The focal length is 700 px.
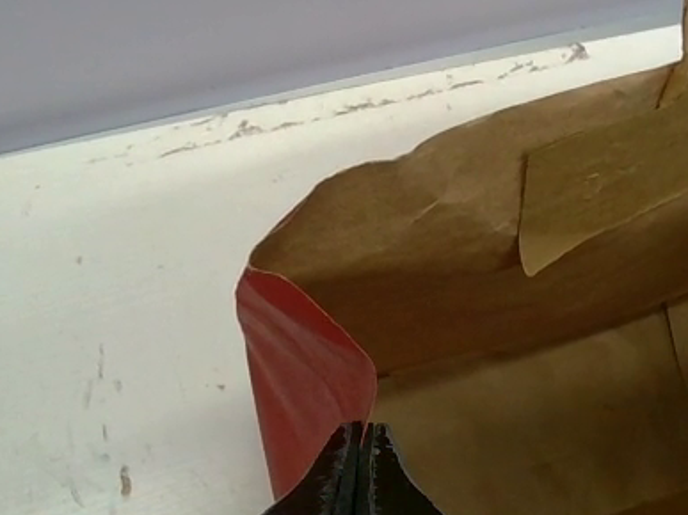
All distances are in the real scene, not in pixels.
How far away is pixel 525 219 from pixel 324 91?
0.290 metres

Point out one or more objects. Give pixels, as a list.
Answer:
- red wall (288, 380)

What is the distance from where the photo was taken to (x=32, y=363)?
383 mm

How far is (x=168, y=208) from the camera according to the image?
0.418 m

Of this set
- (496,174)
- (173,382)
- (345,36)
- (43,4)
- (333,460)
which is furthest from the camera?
(345,36)

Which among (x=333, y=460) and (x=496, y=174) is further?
(x=496, y=174)

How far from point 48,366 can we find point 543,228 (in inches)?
11.68

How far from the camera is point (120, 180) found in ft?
1.387

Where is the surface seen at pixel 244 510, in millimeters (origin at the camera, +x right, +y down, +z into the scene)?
(-52, 134, 361)

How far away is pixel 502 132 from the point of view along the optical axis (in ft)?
0.548

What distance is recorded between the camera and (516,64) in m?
0.468

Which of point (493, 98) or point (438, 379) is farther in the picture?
point (493, 98)

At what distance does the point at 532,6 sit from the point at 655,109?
1.014 ft

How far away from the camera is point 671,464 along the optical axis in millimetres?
361

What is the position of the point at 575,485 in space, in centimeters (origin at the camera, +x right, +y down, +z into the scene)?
(12.4, 12.2, 35.4)

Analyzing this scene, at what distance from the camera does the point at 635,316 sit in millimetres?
378

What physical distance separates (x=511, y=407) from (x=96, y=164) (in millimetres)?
278

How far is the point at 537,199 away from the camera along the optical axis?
18.1 cm
